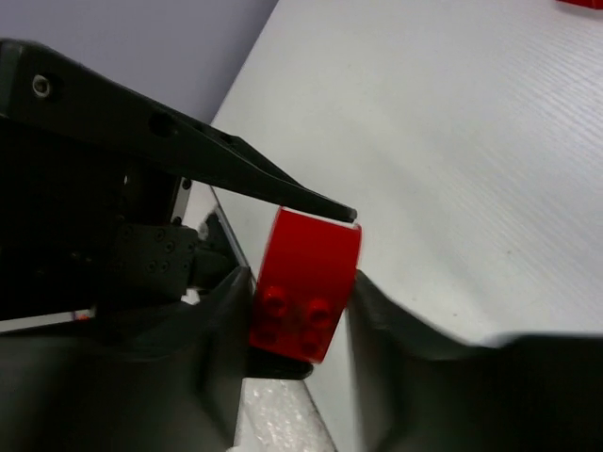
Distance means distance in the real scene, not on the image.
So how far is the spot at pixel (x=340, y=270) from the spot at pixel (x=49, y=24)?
about 59.8 centimetres
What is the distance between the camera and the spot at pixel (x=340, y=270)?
about 12.3 centimetres
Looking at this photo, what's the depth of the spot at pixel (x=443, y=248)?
about 32.9 centimetres
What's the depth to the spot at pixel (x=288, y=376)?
about 14.7 centimetres
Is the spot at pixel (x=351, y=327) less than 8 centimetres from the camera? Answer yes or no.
no
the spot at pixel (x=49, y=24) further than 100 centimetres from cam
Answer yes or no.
no
